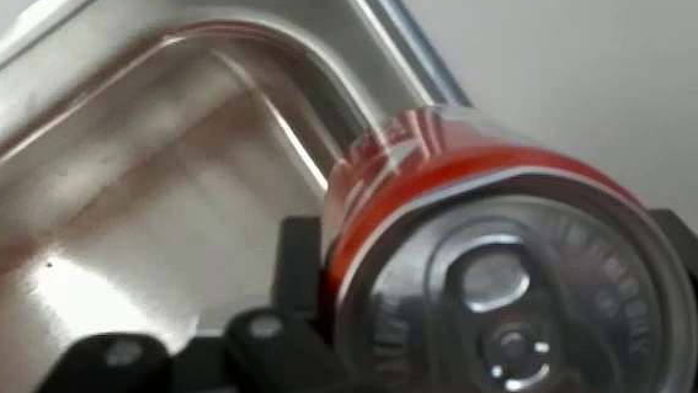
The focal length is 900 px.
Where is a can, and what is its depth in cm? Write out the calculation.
Location: (509, 288)
Endpoints: (326, 284), (689, 281)
Span in pixels = sqrt((689 - 326)^2 + (284 - 281)^2) = 363 px
Actual span ≈ 5.5 cm
Distance from the camera = focal length * actual span / span in pixels = 900 * 5.5 / 363 = 13.6 cm
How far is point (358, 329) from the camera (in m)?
0.140
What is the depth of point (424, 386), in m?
0.142
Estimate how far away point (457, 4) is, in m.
0.302
